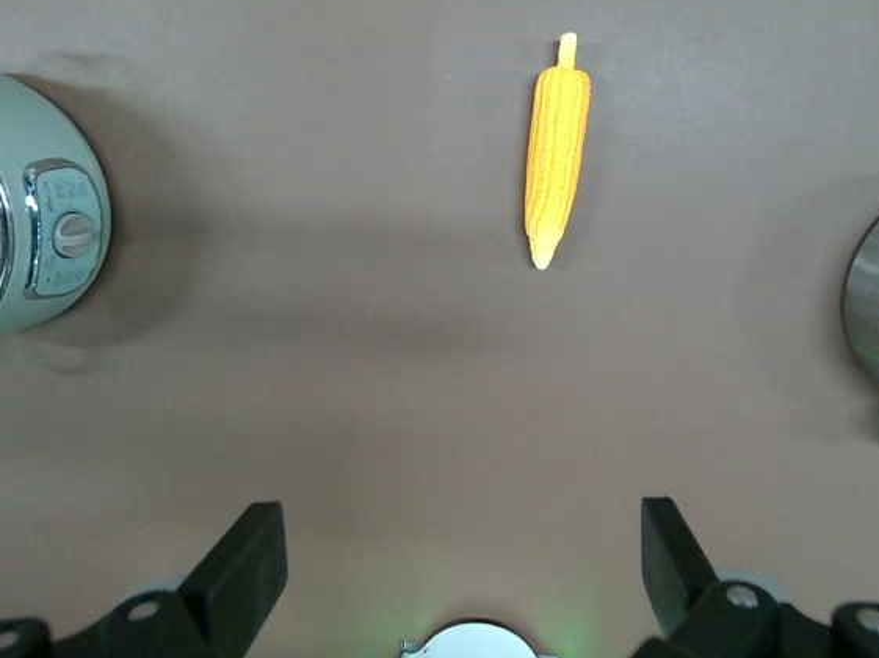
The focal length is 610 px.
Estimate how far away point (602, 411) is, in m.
0.625
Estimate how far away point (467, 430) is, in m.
0.635
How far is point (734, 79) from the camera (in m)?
0.549
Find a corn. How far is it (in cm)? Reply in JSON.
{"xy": [561, 96], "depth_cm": 52.1}
